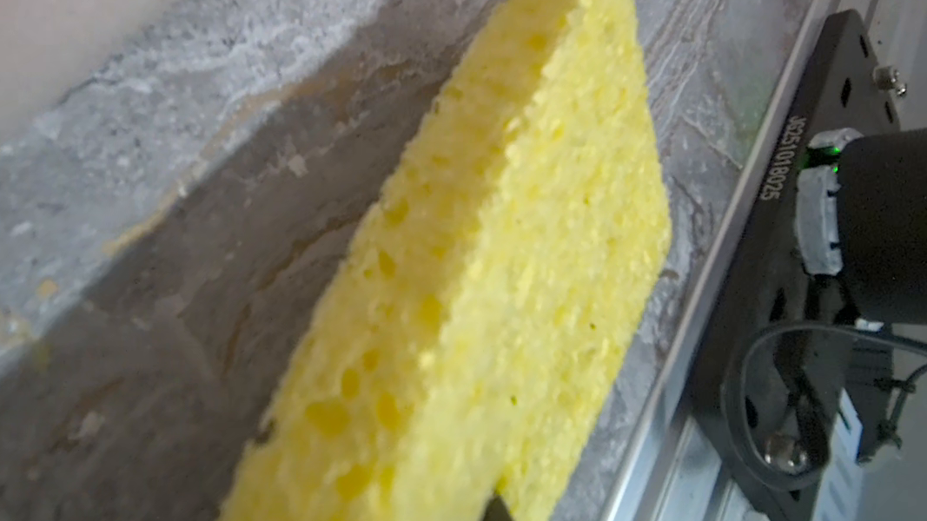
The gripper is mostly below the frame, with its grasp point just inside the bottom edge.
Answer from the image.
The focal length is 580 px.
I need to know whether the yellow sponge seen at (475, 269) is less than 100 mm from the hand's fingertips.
Yes.
